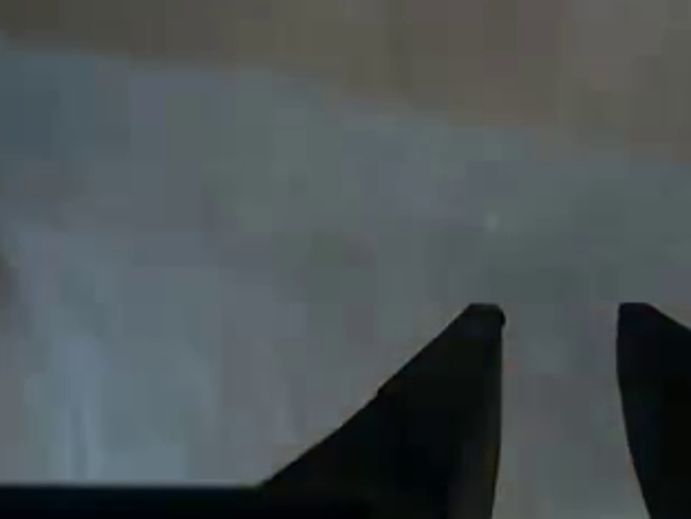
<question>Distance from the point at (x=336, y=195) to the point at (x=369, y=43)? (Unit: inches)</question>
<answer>~1.3 in</answer>
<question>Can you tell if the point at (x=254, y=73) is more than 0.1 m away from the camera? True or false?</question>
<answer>true</answer>
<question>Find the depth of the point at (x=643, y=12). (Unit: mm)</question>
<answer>~115 mm</answer>
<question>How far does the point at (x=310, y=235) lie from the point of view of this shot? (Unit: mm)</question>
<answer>~160 mm</answer>
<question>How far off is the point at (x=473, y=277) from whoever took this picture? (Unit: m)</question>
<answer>~0.140 m</answer>
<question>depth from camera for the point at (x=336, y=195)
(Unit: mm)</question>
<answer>~155 mm</answer>
